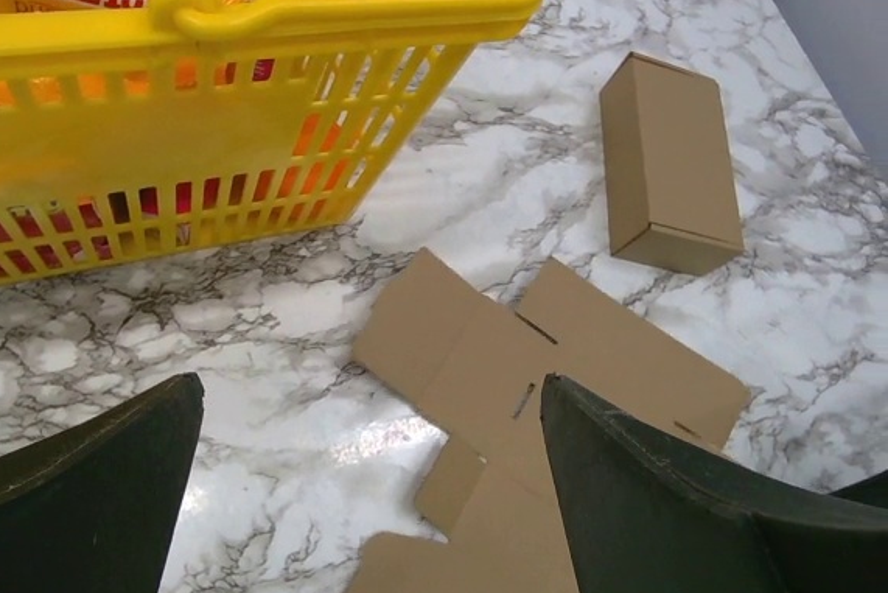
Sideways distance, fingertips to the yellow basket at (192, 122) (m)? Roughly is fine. Approximately 0.08 metres left.
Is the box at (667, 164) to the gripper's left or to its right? For the box at (667, 164), it's right.
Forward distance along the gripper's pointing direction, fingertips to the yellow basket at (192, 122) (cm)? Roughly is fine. 15 centimetres from the fingertips.
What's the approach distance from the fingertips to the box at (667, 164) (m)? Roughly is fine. Roughly 0.33 metres ahead of the tips.
